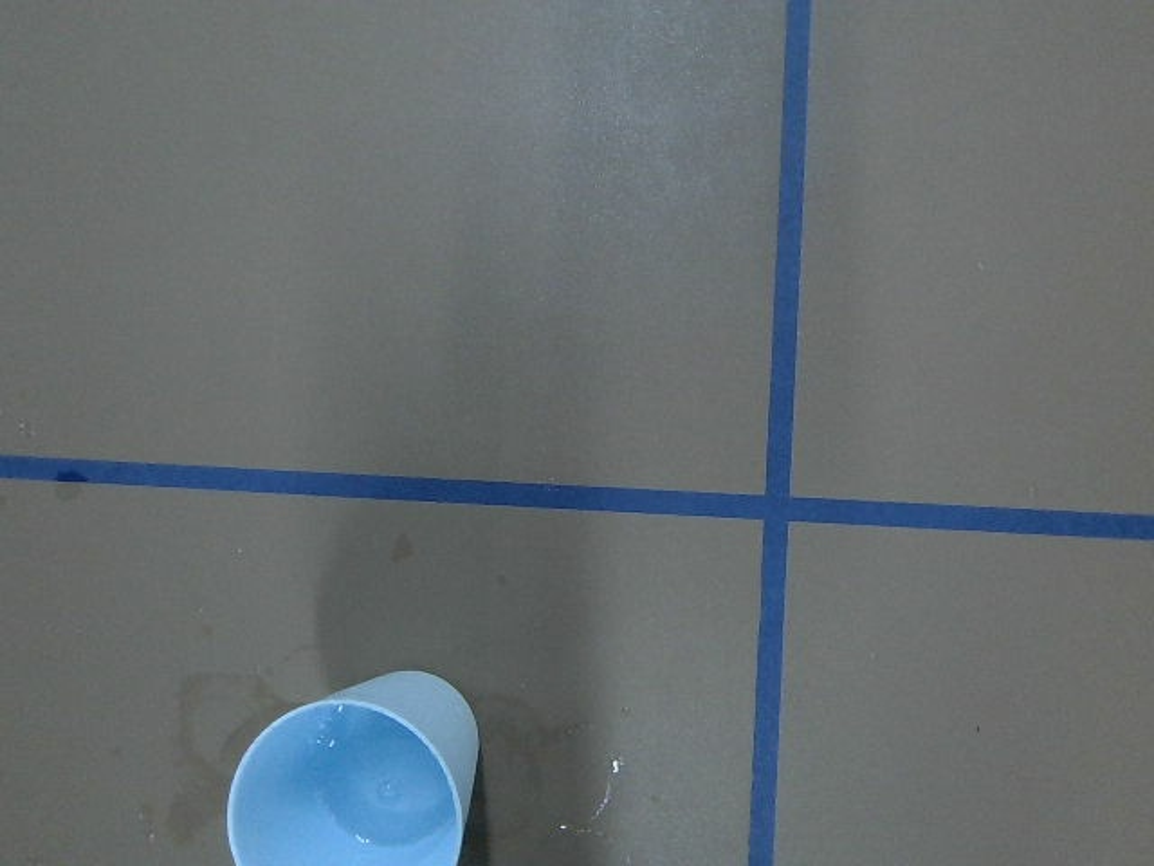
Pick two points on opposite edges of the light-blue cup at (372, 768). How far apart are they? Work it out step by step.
Actual size ~ 7.8 cm
Endpoints: (238, 768), (475, 768)
Size in pixels = 475 - 238 = 237 px
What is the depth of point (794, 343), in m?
0.341
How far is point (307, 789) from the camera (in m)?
0.312
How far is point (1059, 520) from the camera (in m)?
0.331
